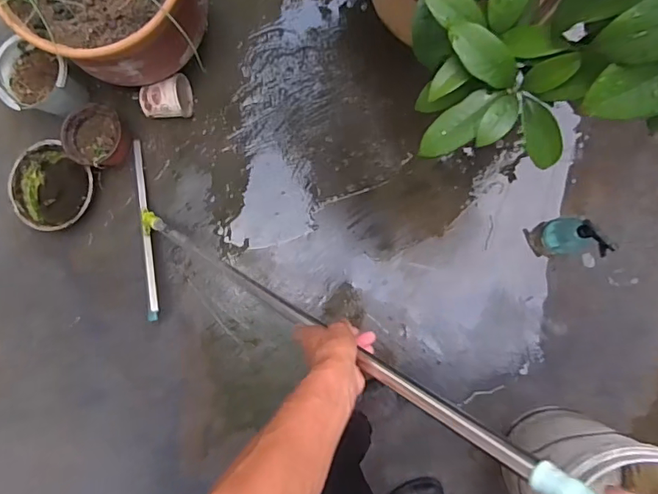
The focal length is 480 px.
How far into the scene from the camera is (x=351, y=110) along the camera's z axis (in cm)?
127.6

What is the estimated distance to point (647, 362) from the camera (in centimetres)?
126.2

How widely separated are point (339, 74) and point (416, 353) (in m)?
0.752

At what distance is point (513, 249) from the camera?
1273mm

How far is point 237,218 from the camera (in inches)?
50.41

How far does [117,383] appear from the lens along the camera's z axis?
4.323ft

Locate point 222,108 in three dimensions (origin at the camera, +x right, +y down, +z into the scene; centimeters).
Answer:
(-30.0, -38.5, 130.1)

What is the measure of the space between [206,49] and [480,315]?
102.0 cm

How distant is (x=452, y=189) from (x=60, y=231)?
105.3 cm

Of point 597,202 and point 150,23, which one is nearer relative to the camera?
point 150,23

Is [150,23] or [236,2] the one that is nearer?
[150,23]

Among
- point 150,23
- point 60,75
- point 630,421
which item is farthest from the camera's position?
point 630,421

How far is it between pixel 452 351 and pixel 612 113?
104.4cm

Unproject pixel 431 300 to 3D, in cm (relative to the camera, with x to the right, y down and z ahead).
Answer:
(25.2, 13.7, 129.5)

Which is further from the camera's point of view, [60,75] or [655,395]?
[655,395]

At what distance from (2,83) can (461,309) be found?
51.10 inches

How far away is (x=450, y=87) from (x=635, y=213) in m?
1.104

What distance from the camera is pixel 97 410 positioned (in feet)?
4.281

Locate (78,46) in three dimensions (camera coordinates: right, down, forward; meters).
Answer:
(-0.528, -0.423, 0.945)

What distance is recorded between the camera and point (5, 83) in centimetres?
112.2

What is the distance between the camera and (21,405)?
50.72 inches

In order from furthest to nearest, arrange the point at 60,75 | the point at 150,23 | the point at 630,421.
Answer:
the point at 630,421
the point at 60,75
the point at 150,23

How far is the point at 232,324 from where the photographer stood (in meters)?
1.265
